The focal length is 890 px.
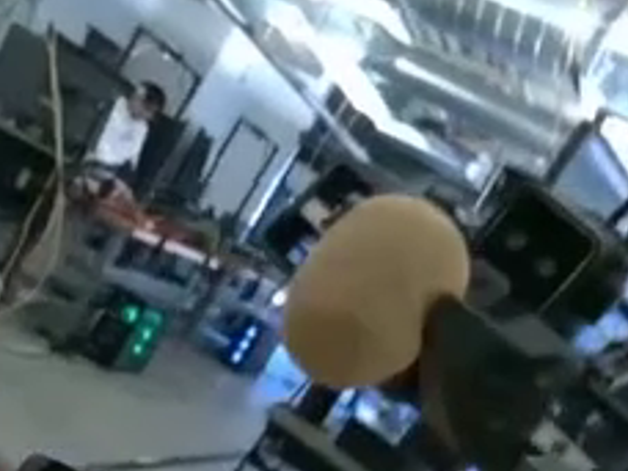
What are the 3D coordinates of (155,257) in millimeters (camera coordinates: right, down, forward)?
(-997, 144, 5520)

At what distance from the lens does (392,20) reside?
16.868ft

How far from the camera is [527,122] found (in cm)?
529.4

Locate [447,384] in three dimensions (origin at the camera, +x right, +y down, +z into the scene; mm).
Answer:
(47, 54, 325)

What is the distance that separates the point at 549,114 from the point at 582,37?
2.437 ft

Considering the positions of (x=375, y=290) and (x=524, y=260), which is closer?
(x=375, y=290)

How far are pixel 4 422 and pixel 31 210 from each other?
5.687 ft

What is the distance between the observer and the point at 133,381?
202.73 inches

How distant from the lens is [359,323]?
297 mm

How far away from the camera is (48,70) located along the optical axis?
191.74 inches

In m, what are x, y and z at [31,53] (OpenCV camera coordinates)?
(-1.548, -0.984, 4.859)

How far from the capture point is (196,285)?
5665 millimetres

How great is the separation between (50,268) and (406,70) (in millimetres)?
2395

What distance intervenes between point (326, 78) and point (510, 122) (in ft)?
3.684

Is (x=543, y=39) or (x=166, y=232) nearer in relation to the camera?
(x=543, y=39)

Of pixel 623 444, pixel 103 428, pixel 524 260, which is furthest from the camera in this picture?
pixel 103 428

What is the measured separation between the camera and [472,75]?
17.326 feet

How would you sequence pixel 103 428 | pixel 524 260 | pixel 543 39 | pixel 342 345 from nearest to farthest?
pixel 342 345
pixel 524 260
pixel 103 428
pixel 543 39

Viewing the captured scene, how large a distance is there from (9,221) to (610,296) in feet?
16.249

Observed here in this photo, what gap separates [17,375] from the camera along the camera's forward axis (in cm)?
414.6

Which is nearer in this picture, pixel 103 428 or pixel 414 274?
pixel 414 274

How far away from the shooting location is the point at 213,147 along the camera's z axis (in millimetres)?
5545

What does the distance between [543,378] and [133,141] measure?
507.0 centimetres
